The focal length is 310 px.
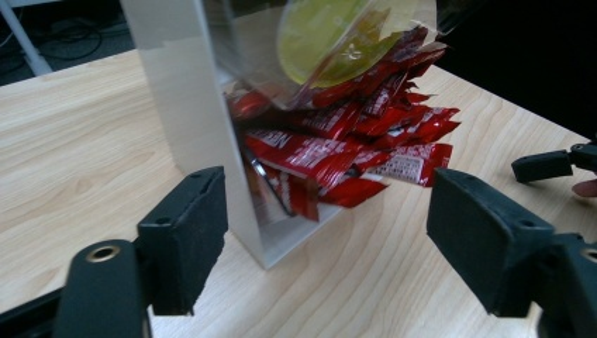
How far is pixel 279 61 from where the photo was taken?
4.12 inches

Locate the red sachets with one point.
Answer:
[331, 149]

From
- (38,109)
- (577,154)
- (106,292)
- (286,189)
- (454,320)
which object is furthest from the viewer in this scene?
(38,109)

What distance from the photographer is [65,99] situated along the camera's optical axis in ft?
1.003

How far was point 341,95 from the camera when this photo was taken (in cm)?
13.0

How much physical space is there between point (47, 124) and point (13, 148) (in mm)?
34

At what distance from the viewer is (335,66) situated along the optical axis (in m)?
0.116

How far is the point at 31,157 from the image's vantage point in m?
0.253

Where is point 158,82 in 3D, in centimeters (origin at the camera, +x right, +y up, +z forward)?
(-8.5, 5.3, 18.5)

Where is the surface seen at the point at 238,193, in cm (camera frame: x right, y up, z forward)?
(-3.4, -1.4, 17.1)

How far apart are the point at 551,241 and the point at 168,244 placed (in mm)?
85

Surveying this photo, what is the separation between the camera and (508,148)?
31.6cm

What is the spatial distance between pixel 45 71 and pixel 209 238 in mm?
1684

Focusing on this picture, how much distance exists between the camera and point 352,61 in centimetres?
11.9

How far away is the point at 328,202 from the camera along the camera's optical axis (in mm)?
135

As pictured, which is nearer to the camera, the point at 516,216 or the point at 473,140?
the point at 516,216

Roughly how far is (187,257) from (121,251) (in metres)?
0.015

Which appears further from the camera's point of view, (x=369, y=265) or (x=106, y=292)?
(x=369, y=265)
